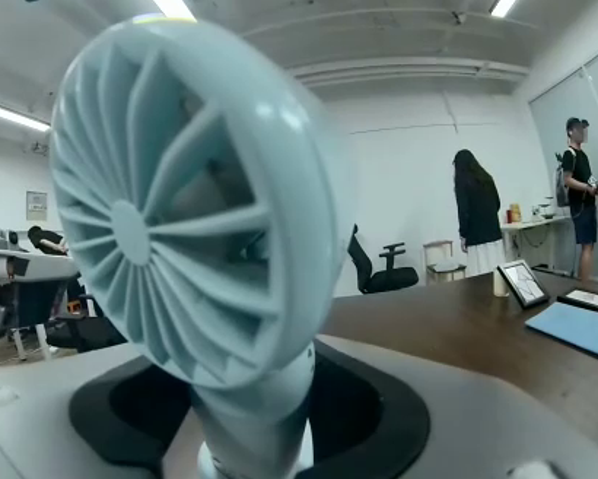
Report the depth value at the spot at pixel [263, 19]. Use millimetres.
2056 millimetres

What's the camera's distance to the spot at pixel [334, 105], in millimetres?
2668 millimetres

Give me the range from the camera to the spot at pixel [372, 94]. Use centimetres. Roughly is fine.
263 centimetres

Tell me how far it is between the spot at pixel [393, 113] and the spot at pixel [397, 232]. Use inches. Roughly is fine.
61 inches

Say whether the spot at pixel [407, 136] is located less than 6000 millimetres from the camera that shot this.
yes

